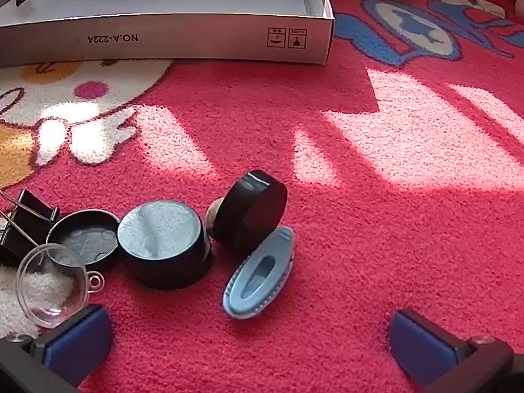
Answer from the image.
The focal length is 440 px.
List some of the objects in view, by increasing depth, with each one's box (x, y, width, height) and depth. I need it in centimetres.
1. light blue plastic clip: [223, 226, 71, 93]; 15.6 cm
2. black round cap: [117, 201, 95, 88]; 15.6 cm
3. black round cap: [212, 170, 75, 85]; 15.9 cm
4. black round cap: [46, 209, 74, 64]; 17.5 cm

